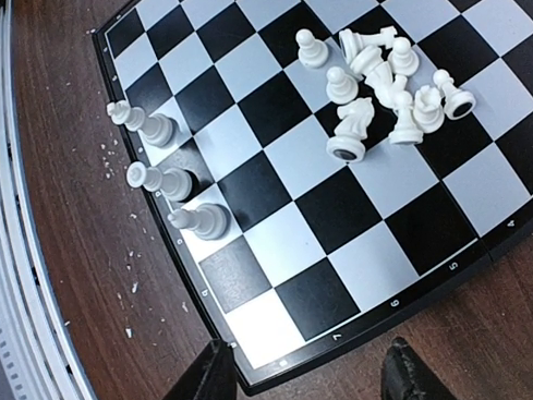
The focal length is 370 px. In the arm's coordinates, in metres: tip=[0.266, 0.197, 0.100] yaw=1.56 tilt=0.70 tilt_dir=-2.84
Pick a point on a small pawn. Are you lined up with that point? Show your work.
Small pawn: at (461, 101)
Going straight down, the gripper lands at: (347, 312)
Error right in the picture ≈ 0.058 m
Error up in the picture ≈ 0.092 m
Picture right, in the arm's axes = (cos(yaw), sin(yaw)) = (cos(1.56), sin(1.56)) = (0.011, 1.000)
Picture up, in the arm's axes = (-sin(yaw), cos(yaw)) = (-1.000, 0.011)
Move = error right · picture right + error up · picture up = 0.058 · (0.011, 1.000) + 0.092 · (-1.000, 0.011) = (-0.091, 0.059) m
New position = tip + move = (0.266, 0.197) + (-0.091, 0.059) = (0.175, 0.256) m
Length of the move = √((-0.091)² + 0.059²) = 0.108 m
Lined up (within 0.02 m)? 0.108 ≥ 0.02, so no
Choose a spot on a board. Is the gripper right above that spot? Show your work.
Board: at (335, 249)
Going straight down, the gripper lands at: (347, 312)
Error right in the picture ≈ -0.005 m
Error up in the picture ≈ 0.031 m
Picture right, in the arm's axes = (cos(yaw), sin(yaw)) = (cos(1.56), sin(1.56)) = (0.011, 1.000)
Picture up, in the arm's axes = (-sin(yaw), cos(yaw)) = (-1.000, 0.011)
Move = error right · picture right + error up · picture up = -0.005 · (0.011, 1.000) + 0.031 · (-1.000, 0.011) = (-0.031, -0.005) m
New position = tip + move = (0.266, 0.197) + (-0.031, -0.005) = (0.235, 0.192) m
Length of the move = √((-0.031)² + (-0.005)²) = 0.031 m
Lined up (within 0.02 m)? 0.031 ≥ 0.02, so no
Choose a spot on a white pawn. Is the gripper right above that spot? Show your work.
White pawn: at (313, 52)
Going straight down, the gripper lands at: (347, 312)
Error right in the picture ≈ -0.011 m
Error up in the picture ≈ 0.128 m
Picture right, in the arm's axes = (cos(yaw), sin(yaw)) = (cos(1.56), sin(1.56)) = (0.011, 1.000)
Picture up, in the arm's axes = (-sin(yaw), cos(yaw)) = (-1.000, 0.011)
Move = error right · picture right + error up · picture up = -0.011 · (0.011, 1.000) + 0.128 · (-1.000, 0.011) = (-0.128, -0.010) m
New position = tip + move = (0.266, 0.197) + (-0.128, -0.010) = (0.138, 0.187) m
Length of the move = √((-0.128)² + (-0.010)²) = 0.128 m
Lined up (within 0.02 m)? 0.128 ≥ 0.02, so no
